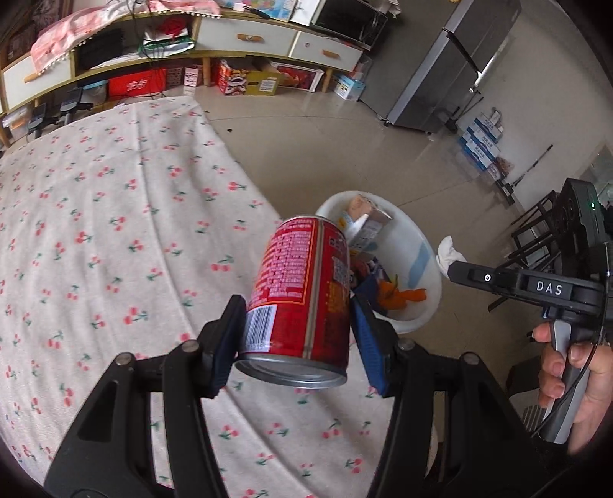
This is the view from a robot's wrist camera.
Say how far the spot at pixel column 170, row 132 is from the spot at pixel column 239, row 174. [metres] Round it.
0.11 metres.
Find the distance between the spot at pixel column 471, row 276 and the camera. [metres] Round it.
0.15 metres.
The spot at pixel column 421, row 285 vs the spot at pixel column 170, row 132: is the first one nearer the camera? Write 1 for yes and 0 for no.
0
Which one is closer to the lens, the spot at pixel column 117, row 124 or the spot at pixel column 404, row 58, in this image?
The spot at pixel column 117, row 124.
Distance from the spot at pixel column 421, row 285 to the spot at pixel column 349, row 210 in metres? Round it.
0.15 metres.
I'm trying to tell which is farther from the camera, the spot at pixel column 239, row 174 or the spot at pixel column 349, row 210.
The spot at pixel column 349, row 210.
